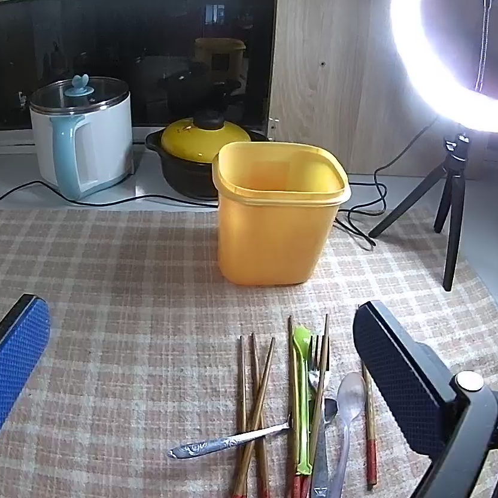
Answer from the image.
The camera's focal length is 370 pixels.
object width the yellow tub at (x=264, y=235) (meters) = 0.123
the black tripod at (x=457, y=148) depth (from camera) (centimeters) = 38.4
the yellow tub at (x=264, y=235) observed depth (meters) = 0.376
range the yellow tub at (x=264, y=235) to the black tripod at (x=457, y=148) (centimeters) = 28.1
